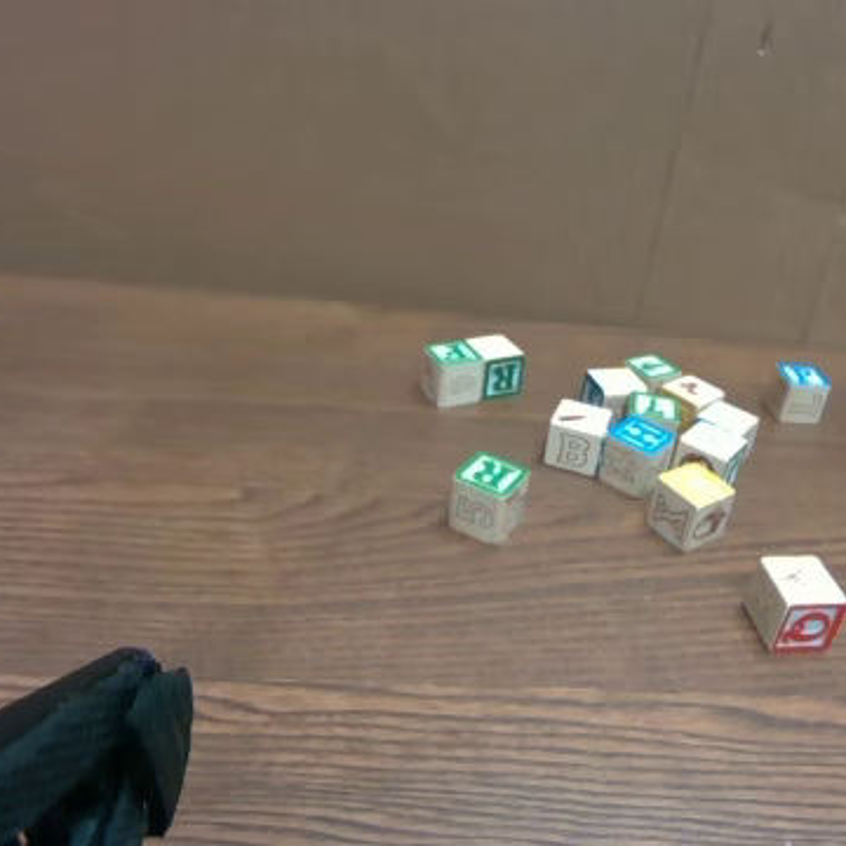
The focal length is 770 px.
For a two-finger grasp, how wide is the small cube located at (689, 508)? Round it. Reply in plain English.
About 4 cm.
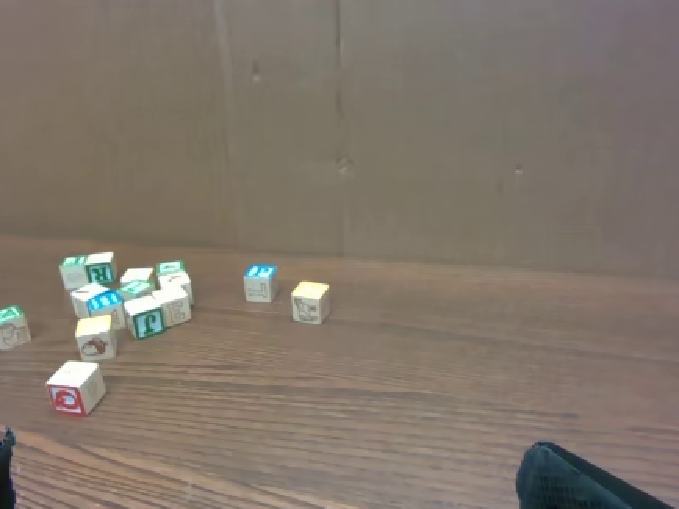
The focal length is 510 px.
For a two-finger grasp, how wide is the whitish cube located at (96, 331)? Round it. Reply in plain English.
About 3 cm.
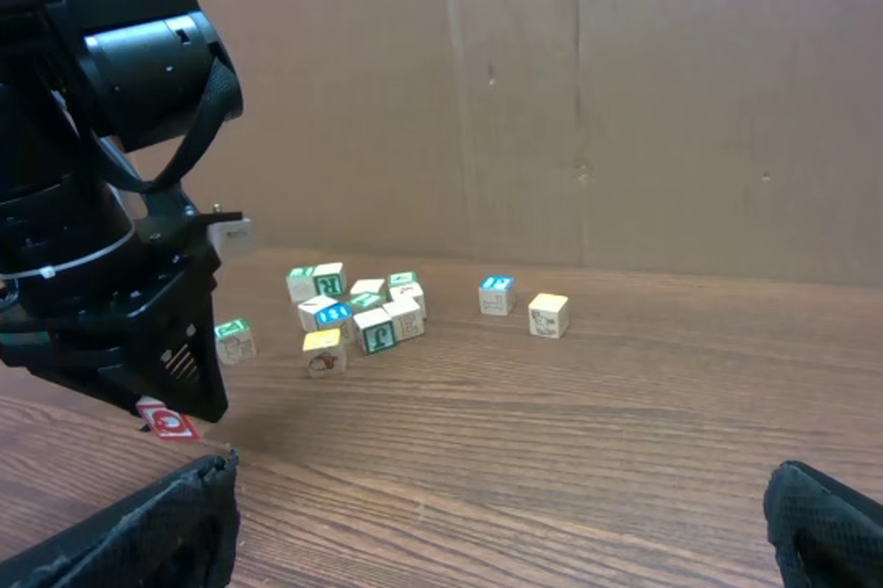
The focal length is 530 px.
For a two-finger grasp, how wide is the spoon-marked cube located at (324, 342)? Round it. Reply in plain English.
About 3 cm.
